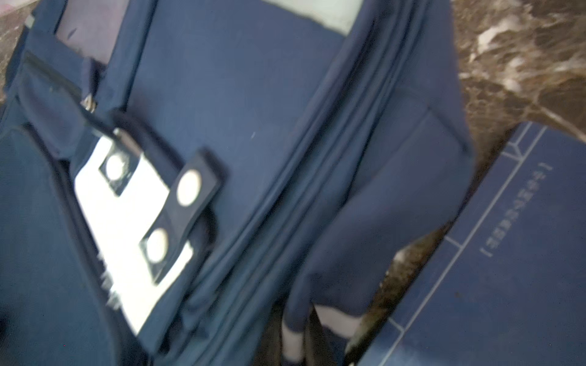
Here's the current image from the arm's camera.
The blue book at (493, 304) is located 96 millimetres from the end effector's fingertips.
